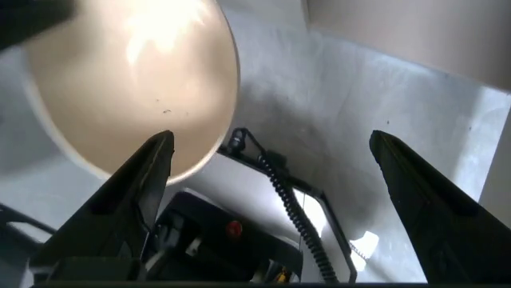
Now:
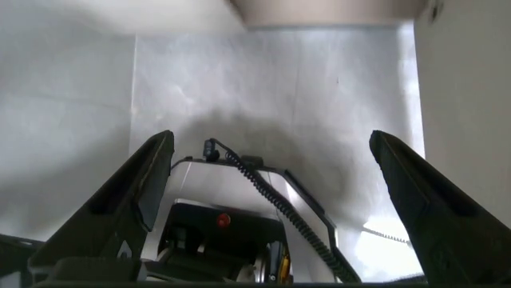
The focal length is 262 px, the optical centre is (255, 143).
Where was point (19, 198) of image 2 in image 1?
out of view
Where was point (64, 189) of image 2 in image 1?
[49, 156]
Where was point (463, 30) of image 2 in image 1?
out of view
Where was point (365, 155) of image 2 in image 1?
[390, 211]
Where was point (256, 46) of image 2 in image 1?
[308, 49]
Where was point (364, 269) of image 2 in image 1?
out of view
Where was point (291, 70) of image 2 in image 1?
[339, 91]
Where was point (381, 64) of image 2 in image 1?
[446, 119]
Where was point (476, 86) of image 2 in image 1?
out of view
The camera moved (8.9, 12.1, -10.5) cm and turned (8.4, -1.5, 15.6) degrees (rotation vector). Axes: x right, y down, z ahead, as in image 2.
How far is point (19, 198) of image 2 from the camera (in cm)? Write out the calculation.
Match in image 1: out of view, so can't triangulate
Depth ≈ 60.7 cm
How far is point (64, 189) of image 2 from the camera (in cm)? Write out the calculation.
Match in image 1: (49, 156)
Lens distortion: small
Corrected for the turn = (49, 156) rotated by (-8.4, 1.5, -15.6) degrees = (70, 249)
Parallax in y = 249 - 189 = 60 px
Pixels from centre = 249 - 143 = 106 px
Depth = (focal length × move down - pixels from centre × move ahead) / parallax = (262 × 12.1 - 106 × (-10.5)) / 60 = (3170.2 - (-1113)) / 60 = 4283.2 / 60 = 71.4 cm
